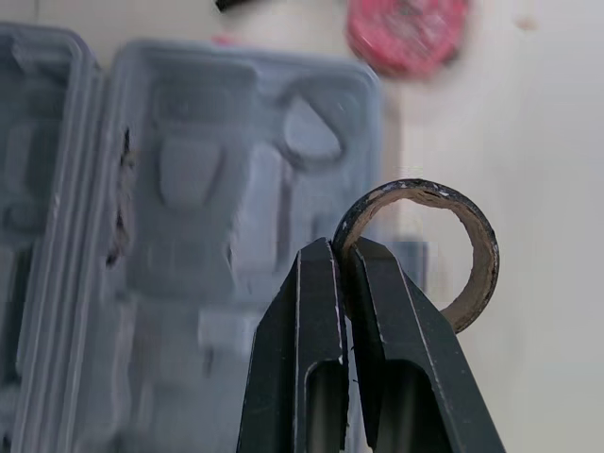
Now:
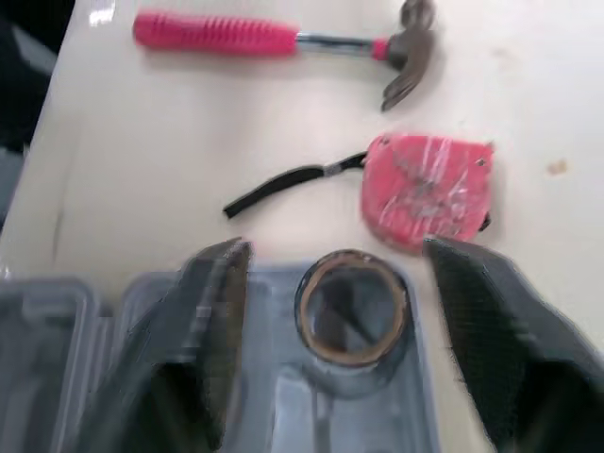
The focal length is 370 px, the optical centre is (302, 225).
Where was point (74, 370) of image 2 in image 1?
[72, 111]
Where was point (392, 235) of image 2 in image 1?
[371, 49]
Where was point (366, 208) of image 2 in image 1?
[353, 19]
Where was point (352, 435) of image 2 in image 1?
[309, 199]
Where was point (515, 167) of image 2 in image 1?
[493, 13]
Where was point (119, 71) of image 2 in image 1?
out of view
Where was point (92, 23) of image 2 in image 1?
out of view
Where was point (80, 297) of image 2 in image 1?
[75, 47]
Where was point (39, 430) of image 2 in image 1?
[40, 163]
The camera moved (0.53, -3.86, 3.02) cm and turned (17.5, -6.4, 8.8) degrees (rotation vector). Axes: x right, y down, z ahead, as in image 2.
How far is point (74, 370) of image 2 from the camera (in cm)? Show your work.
Match in image 1: (72, 111)
Lens distortion: small
With the camera's turn undone = (72, 111) rotated by (-17.5, 6.4, -8.8) degrees = (127, 260)
Disparity in y = 260 - 370 = -110 px
Pixels from centre = 260 - 225 = 35 px
Depth = (focal length × move down - pixels from centre × move ahead) / disparity = (370 × (-3.86) - 35 × 3.02) / (-110) = (-1428.2 - 105.7) / (-110) = -1533.9 / (-110) = 13.9 cm
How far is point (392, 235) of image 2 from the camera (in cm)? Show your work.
Match in image 1: (371, 49)
Lens distortion: small
With the camera's turn undone = (371, 49) rotated by (-17.5, 6.4, -8.8) degrees = (389, 160)
Disparity in y = 160 - 235 = -75 px
Pixels from centre = 160 - 225 = -65 px
Depth = (focal length × move down - pixels from centre × move ahead) / disparity = (370 × (-3.86) - (-65) × 3.02) / (-75) = (-1428.2 - (-196.3)) / (-75) = -1231.9 / (-75) = 16.4 cm
